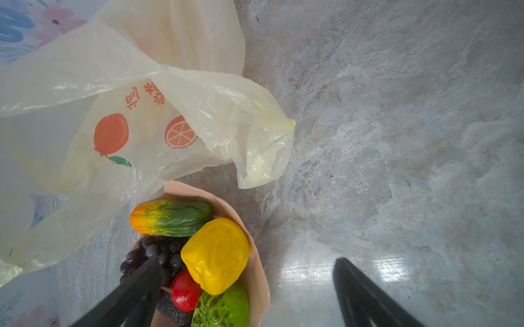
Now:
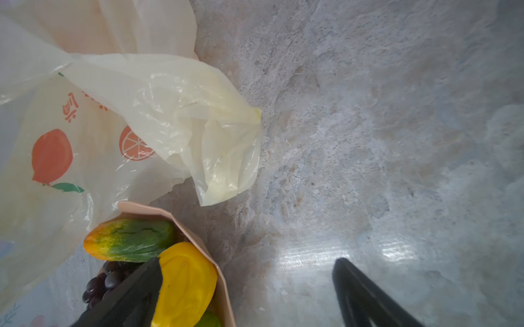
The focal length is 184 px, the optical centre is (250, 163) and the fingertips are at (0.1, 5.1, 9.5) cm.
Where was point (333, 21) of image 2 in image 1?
[353, 54]
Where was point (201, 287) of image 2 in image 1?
[241, 250]
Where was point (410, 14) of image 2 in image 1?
[409, 55]
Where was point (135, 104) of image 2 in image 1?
[199, 106]
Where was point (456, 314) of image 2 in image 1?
[443, 281]
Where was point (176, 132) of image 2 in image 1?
[225, 130]
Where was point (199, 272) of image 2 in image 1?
[239, 239]
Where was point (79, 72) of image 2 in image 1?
[162, 78]
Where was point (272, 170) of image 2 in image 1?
[297, 165]
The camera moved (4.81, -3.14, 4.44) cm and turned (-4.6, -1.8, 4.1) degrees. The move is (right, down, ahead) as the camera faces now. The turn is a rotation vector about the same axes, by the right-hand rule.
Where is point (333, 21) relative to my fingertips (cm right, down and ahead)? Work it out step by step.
Same point in image 1: (353, 54)
Lens distortion: small
With the camera's turn undone = (353, 54) rotated by (4.6, 1.8, -4.1) degrees = (357, 23)
Parallax in x = 357 - 333 = 24 px
Pixels from centre = 357 - 250 = 107 px
Depth = (focal length · move right - pixels from centre · move ahead) / parallax = (184 · 4.81 - 107 · 4.44) / 24 = (885.04 - 475.08) / 24 = 409.96 / 24 = 17.1 cm
Right of the camera ≈ 7.8 cm
Down from the camera ≈ -12.4 cm
From the fingertips = (right, down, depth) - fingertips = (7.8, -12.4, 17.1) - (0.1, 5.1, 9.5) = (7.7, -17.5, 7.6) cm
If I closed now, would that point be between the fingertips? no
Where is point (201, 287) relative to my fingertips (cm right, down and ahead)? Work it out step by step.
Same point in image 1: (241, 250)
Lens distortion: small
With the camera's turn undone = (241, 250) rotated by (4.6, 1.8, -4.1) degrees = (253, 233)
Parallax in y = 233 - 287 = -54 px
Pixels from centre = 233 - 163 = 70 px
Depth = (focal length · move down - pixels from centre · move ahead) / parallax = (184 · (-3.14) - 70 · 4.44) / (-54) = (-577.76 - 310.8) / (-54) = -888.56 / (-54) = 16.5 cm
Right of the camera ≈ -4.4 cm
Down from the camera ≈ 10.4 cm
From the fingertips = (right, down, depth) - fingertips = (-4.4, 10.4, 16.5) - (0.1, 5.1, 9.5) = (-4.5, 5.3, 7.0) cm
If I closed now, would that point be between the fingertips? no
